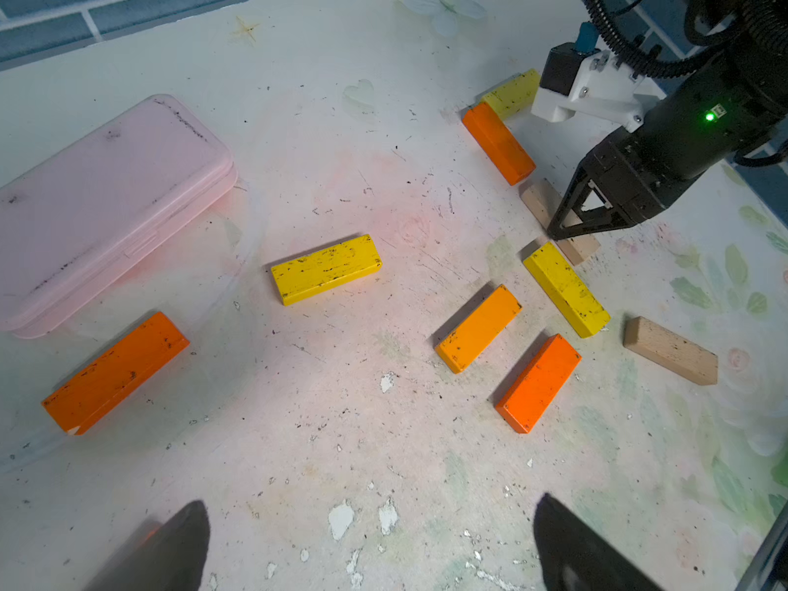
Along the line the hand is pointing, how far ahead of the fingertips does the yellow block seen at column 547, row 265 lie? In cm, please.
23.6
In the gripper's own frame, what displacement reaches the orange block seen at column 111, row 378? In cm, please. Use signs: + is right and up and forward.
-17.8, -5.1, 12.2
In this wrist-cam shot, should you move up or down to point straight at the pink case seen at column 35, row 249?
up
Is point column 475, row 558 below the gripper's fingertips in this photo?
yes
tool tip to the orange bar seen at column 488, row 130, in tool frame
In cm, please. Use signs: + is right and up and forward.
12.0, 9.2, 32.2
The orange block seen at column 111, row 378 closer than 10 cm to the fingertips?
no
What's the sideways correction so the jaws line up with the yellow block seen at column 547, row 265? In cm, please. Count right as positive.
16.6
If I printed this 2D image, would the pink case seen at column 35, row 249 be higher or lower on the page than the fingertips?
higher
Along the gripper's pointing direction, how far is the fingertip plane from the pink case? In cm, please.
15.7
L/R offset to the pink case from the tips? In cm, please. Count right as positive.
-22.8
